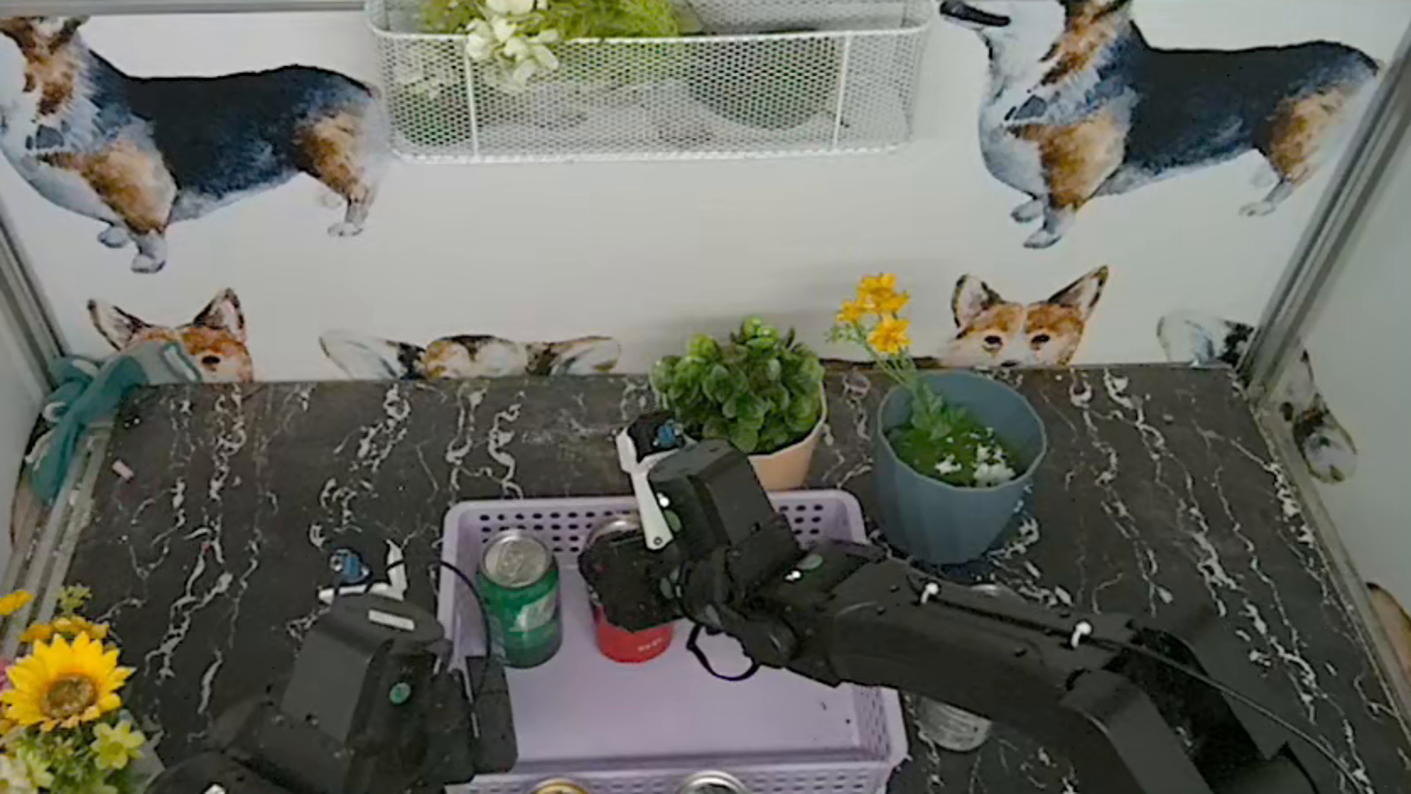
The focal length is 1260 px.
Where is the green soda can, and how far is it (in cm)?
(520, 583), 95.8 cm
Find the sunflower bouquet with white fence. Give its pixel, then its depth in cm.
(16, 776), 77.9 cm
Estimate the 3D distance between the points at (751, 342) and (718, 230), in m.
0.157
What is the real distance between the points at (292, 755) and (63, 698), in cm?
27.2
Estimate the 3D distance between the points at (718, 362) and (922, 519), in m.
0.213
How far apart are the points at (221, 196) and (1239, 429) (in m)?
0.974
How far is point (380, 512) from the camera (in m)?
1.145
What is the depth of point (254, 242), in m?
1.142
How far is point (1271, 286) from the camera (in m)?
1.217
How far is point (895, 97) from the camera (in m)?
0.978
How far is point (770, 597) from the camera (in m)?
0.737
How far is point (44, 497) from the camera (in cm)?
120.0
